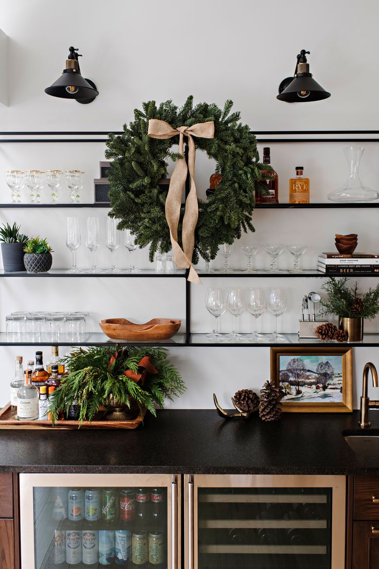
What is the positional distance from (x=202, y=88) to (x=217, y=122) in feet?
1.31

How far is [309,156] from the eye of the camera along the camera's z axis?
2.53 metres

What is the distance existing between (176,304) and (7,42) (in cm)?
154

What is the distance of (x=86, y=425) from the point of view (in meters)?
2.26

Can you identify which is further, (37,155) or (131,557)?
(37,155)

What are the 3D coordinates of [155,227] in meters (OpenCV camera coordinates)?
(-0.15, -0.25, 2.19)

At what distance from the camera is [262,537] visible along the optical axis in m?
2.00

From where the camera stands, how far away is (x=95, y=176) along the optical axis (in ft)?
8.38

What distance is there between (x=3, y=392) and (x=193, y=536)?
126 centimetres

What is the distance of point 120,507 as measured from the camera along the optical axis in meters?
2.01

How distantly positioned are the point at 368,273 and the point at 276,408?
2.50ft

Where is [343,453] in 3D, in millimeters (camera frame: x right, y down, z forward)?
(615, 677, 2031)

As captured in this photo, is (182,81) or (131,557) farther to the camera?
(182,81)

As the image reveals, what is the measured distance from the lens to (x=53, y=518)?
2012 millimetres

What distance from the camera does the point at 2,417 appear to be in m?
2.34

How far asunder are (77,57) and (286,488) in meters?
2.13

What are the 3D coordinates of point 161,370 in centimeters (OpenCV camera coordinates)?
(-13, 42, 248)

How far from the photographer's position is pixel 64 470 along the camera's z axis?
1930 mm

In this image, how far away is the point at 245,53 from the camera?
2484mm

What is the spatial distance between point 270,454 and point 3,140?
1936mm
